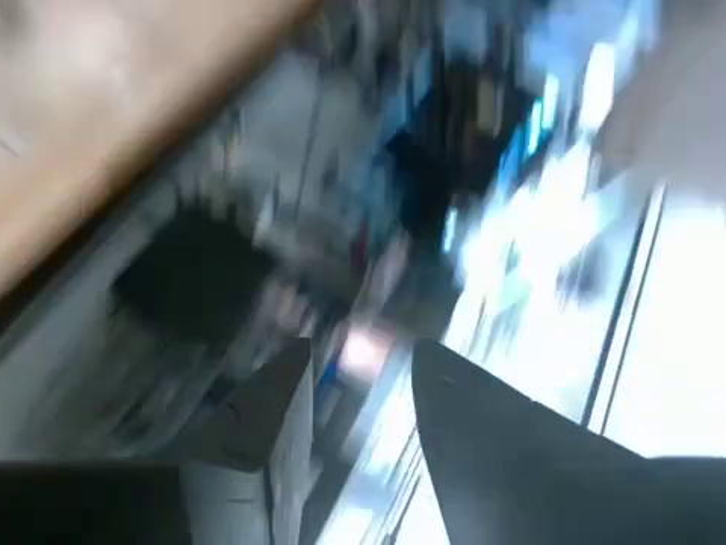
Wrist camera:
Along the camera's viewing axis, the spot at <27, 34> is 17.8 cm out.
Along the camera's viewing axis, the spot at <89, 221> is 27.8 cm out.
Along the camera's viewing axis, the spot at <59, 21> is 18.8 cm out.
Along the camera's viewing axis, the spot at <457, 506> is 8.4 cm out.
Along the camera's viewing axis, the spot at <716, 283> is 229.7 cm out.
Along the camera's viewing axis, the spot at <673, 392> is 219.4 cm out.
